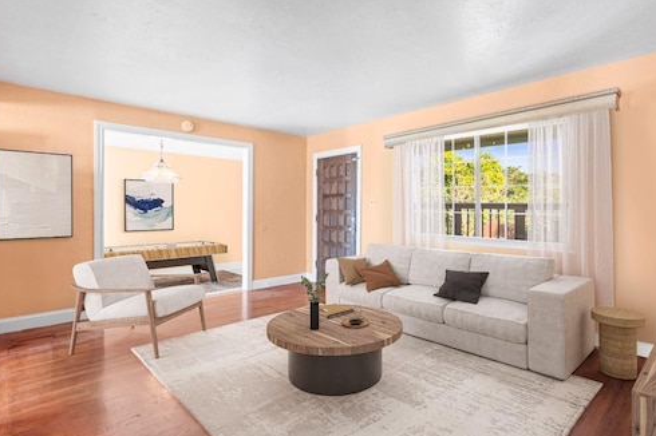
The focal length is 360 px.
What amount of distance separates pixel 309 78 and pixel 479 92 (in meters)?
1.91

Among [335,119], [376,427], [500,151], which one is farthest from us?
[335,119]

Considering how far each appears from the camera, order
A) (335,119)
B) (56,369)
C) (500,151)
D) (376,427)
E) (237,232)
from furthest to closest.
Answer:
(237,232) → (335,119) → (500,151) → (56,369) → (376,427)

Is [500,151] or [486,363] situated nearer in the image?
[486,363]

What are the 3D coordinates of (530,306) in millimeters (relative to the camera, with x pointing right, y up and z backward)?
(1582, -691, -2682)

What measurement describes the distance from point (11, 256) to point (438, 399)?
4484mm

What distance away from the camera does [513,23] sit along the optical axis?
2437 mm

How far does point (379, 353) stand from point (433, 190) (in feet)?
7.93

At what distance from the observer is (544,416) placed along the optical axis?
6.90 feet

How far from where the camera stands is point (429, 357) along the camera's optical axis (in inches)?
117

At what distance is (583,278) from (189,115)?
508 centimetres

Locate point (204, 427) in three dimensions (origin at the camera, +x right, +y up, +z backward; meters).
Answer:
(-0.72, -1.23, -2.17)

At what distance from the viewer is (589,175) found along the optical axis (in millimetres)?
3129

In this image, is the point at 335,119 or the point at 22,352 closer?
the point at 22,352

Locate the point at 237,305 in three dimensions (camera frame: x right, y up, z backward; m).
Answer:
(-1.18, -1.17, -4.89)

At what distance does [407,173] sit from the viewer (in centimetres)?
467

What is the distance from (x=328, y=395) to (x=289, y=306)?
2.35 metres

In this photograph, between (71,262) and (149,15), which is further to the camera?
(71,262)

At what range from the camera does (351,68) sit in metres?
3.37

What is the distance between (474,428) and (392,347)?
123 cm

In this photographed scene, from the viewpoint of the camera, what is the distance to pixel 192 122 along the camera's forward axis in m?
5.18

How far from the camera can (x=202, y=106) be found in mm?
4675

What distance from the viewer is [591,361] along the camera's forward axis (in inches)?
112
